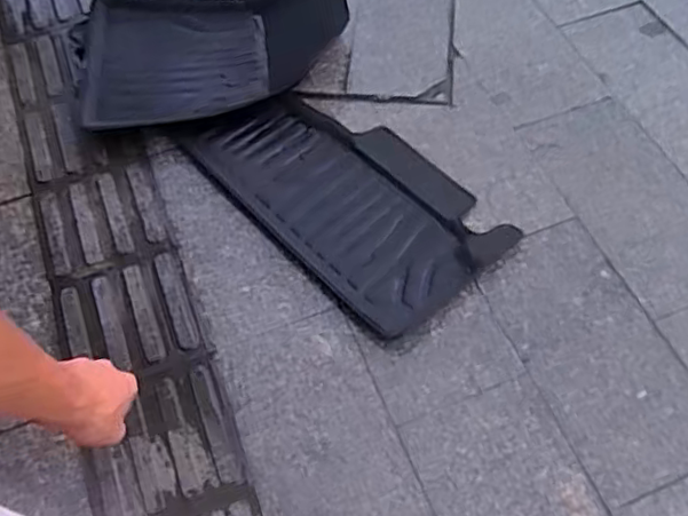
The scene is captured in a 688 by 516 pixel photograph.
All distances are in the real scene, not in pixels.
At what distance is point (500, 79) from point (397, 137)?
35.1 centimetres

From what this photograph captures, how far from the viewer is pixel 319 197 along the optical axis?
68.15 inches

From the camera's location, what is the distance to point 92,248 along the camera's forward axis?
66.26 inches

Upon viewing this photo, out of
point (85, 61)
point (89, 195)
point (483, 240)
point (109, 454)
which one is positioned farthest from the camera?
point (85, 61)

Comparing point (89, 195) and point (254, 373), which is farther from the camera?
point (89, 195)

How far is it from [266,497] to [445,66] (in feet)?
4.130

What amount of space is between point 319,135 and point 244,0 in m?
0.597

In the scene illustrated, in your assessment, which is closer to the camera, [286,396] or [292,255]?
[286,396]

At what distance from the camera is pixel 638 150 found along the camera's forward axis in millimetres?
1754

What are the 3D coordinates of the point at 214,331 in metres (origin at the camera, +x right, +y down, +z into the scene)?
(-0.288, 0.163, 1.547)

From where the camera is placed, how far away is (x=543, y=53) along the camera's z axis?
1.974 meters

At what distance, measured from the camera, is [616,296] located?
5.069 feet

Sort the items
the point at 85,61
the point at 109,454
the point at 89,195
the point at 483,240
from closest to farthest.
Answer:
the point at 109,454
the point at 483,240
the point at 89,195
the point at 85,61

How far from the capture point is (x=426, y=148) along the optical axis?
180.6 cm

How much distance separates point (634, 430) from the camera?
1.379 metres

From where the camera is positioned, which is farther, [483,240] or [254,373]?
[483,240]

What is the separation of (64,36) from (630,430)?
1932mm

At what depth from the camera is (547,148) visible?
1768 mm

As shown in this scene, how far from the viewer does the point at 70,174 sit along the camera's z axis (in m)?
1.849

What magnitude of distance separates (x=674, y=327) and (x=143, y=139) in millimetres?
1377

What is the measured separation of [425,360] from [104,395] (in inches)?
37.20

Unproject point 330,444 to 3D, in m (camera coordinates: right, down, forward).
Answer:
(-0.027, 0.372, 1.390)

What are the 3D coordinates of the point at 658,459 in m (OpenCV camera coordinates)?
(0.606, 0.388, 1.345)
